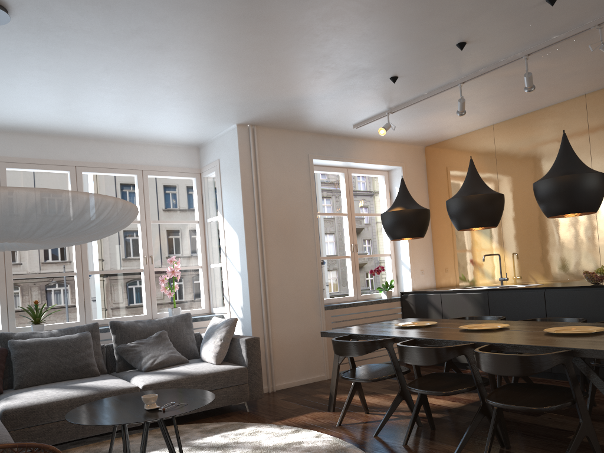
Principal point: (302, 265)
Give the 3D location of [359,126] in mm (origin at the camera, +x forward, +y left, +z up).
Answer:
(5739, -633, 1532)

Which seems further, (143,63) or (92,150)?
(92,150)

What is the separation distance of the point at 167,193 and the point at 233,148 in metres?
51.4

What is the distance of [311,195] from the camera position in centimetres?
588

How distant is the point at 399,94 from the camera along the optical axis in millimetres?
4868

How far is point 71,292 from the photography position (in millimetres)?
53970

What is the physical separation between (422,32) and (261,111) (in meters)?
1.89

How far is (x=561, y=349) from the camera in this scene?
2766 mm

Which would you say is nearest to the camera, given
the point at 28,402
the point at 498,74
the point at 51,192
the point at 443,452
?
the point at 51,192

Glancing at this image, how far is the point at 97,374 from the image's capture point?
14.8ft

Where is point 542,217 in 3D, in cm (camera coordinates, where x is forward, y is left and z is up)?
(571, -264, 52)

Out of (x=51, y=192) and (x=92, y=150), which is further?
(x=92, y=150)

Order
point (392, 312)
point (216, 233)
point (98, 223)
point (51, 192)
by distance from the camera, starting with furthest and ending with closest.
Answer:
point (216, 233) > point (392, 312) > point (98, 223) > point (51, 192)

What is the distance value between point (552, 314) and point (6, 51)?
16.2ft

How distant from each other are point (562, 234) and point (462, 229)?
221 centimetres

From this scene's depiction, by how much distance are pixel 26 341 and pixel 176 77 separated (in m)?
2.50

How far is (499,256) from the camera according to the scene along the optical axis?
6011 mm

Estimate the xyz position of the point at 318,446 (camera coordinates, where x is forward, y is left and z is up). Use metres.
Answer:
(3.51, -0.11, -1.21)

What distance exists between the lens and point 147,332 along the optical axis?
16.4ft

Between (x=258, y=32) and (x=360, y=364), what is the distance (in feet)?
12.9

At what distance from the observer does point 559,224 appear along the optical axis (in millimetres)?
5563

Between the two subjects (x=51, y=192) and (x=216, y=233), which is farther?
(x=216, y=233)

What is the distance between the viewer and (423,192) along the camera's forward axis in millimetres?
6958
